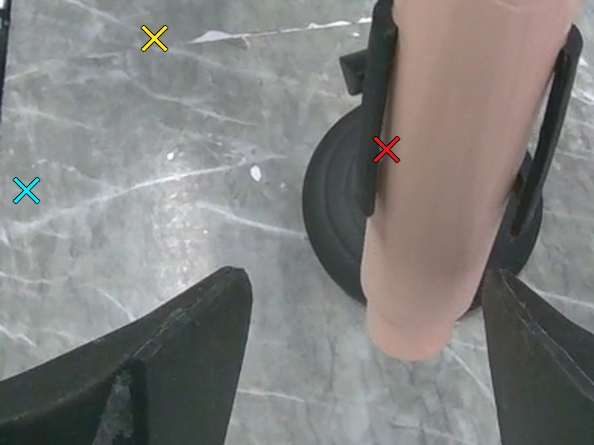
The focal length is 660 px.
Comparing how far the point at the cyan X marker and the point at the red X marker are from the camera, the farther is the point at the cyan X marker.
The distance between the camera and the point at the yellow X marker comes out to 37.6 cm.
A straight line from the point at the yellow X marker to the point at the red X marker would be 26.9 cm long.
